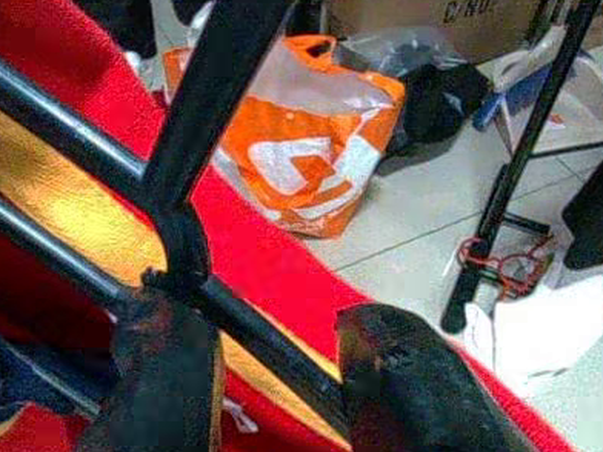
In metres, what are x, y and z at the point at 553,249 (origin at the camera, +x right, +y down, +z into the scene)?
(0.398, 0.040, 1.038)

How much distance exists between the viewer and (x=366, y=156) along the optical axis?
958 millimetres

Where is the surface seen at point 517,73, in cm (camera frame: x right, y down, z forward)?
(38.7, -27.5, 119.3)

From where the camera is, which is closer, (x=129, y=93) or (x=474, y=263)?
(x=129, y=93)

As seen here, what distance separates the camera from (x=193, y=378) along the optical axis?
0.234 ft

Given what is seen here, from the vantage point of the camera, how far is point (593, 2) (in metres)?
0.78

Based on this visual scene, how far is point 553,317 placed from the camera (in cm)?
96.3

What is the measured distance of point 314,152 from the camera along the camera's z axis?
3.076ft

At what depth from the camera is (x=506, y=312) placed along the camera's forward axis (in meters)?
0.97

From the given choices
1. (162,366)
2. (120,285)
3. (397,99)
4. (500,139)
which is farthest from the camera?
(500,139)

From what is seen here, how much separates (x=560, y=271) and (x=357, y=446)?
1.00 m

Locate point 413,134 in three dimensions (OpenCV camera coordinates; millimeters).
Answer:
(190, -157, 1120)

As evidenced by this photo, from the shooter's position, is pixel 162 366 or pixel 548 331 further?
pixel 548 331

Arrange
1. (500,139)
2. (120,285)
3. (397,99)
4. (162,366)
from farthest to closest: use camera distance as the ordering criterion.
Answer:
1. (500,139)
2. (397,99)
3. (120,285)
4. (162,366)

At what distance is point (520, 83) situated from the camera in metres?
1.21

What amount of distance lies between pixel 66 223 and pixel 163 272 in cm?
2.9

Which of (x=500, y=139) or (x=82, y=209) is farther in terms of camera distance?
(x=500, y=139)

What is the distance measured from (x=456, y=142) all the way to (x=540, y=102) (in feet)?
1.12

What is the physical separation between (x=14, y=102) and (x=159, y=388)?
0.05m

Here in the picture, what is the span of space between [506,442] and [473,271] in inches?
39.05

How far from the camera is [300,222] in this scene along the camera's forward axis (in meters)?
1.03

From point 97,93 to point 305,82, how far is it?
0.83 metres

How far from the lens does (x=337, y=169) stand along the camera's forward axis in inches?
37.69
